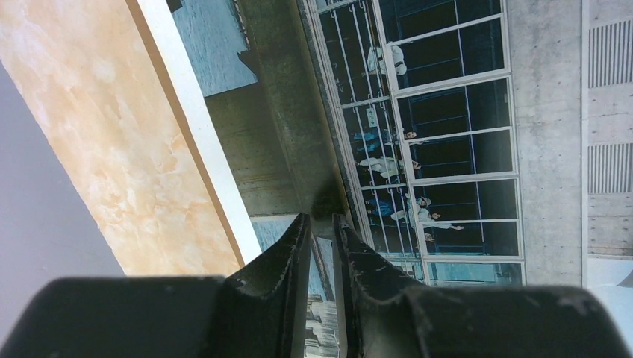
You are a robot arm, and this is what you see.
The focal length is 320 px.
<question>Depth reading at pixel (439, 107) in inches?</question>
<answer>4.6</answer>
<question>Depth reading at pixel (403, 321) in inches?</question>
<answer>1.4</answer>
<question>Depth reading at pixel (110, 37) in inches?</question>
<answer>6.4</answer>
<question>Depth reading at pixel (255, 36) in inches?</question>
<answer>5.2</answer>
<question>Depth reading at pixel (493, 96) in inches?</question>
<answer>4.3</answer>
